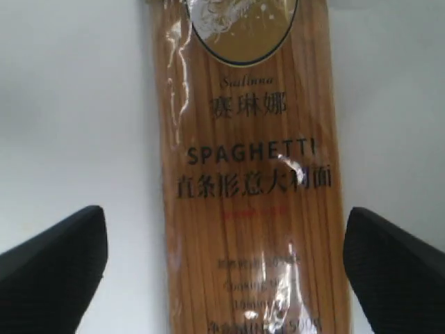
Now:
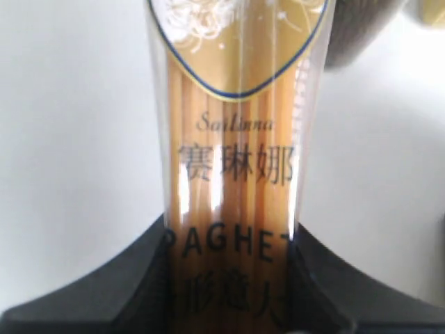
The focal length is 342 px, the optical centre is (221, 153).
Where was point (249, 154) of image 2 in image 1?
moved
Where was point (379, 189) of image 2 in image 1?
out of view
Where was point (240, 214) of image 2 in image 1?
moved
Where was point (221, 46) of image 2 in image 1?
moved
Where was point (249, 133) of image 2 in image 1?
moved
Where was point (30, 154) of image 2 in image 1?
out of view
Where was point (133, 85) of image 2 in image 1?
out of view
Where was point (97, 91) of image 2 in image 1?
out of view
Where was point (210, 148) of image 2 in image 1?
moved
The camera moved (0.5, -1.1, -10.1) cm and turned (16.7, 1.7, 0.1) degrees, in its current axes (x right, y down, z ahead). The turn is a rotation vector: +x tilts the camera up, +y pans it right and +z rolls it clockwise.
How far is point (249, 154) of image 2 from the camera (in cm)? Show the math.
Match in image 1: it moved, so can't triangulate
Depth by eye ≈ 8.5 cm
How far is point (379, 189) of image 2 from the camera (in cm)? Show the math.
Match in image 1: out of view, so can't triangulate
Depth by eye ≈ 28.6 cm
